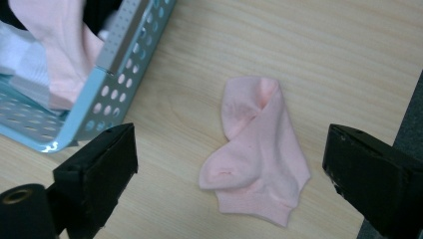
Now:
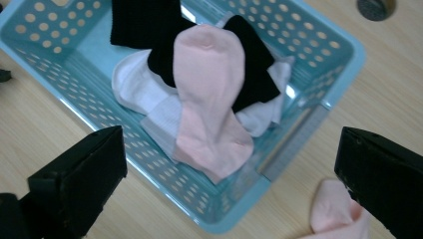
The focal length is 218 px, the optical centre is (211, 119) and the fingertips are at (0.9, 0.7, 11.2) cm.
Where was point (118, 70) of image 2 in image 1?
out of view
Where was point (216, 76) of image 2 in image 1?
out of view
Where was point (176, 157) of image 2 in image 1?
[53, 106]
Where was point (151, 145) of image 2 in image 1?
[21, 101]
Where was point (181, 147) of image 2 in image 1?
[55, 93]
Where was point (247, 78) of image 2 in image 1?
out of view
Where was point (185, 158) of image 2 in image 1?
[63, 104]
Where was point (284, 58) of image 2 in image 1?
out of view
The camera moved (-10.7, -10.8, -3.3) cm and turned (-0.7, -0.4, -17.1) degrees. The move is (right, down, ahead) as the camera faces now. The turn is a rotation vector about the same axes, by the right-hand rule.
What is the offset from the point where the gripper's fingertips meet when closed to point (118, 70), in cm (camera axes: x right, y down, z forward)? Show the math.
Match in image 1: out of view, so can't triangulate
Estimated depth ≈ 27.2 cm
Right of the camera = (x - centre x) * depth / focal length = (118 - 211) * 27.2 / 218 = -11.6 cm
Down from the camera = (y - centre y) * depth / focal length = (70 - 119) * 27.2 / 218 = -6.1 cm
Offset = (right, down, depth) - fingertips = (-11.6, -6.1, 27.2) - (0.9, 0.7, 11.2) = (-12.5, -6.8, 16.0) cm
Between the fingers? no
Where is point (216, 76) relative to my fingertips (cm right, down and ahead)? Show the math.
Match in image 1: out of view, so can't triangulate
Estimated depth ≈ 22.6 cm
Right of the camera = (x - centre x) * depth / focal length = (216 - 211) * 22.6 / 218 = 0.5 cm
Down from the camera = (y - centre y) * depth / focal length = (76 - 119) * 22.6 / 218 = -4.5 cm
Offset = (right, down, depth) - fingertips = (0.5, -4.5, 22.6) - (0.9, 0.7, 11.2) = (-0.4, -5.2, 11.4) cm
Between the fingers? no
